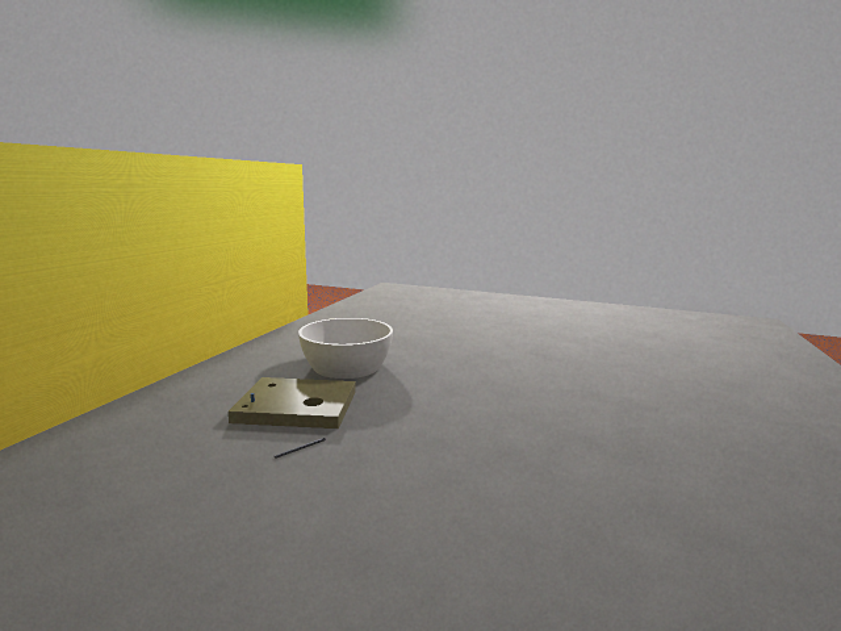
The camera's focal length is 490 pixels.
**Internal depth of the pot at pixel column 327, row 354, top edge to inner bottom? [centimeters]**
Around 5.5 cm.

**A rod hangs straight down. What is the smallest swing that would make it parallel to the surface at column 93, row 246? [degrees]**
Around 0°.

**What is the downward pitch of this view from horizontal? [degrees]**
Around 15°.

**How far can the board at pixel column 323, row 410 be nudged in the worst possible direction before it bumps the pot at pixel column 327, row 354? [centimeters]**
Around 3.4 cm.

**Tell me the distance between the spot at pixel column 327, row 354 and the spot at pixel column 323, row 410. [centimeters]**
Around 13.1 cm.

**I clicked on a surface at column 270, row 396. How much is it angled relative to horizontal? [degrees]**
Around 0°.

